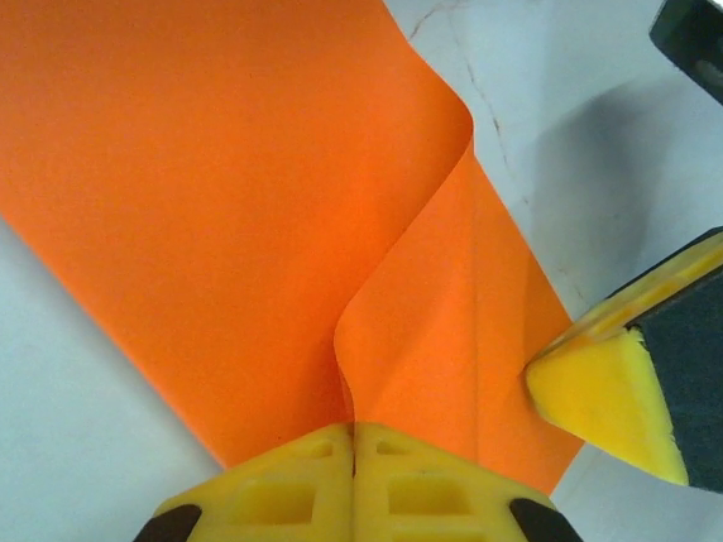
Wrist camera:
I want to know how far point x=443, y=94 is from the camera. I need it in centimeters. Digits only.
13.1
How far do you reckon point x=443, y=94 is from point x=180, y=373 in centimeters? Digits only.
9.5
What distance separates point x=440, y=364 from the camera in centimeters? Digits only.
12.4
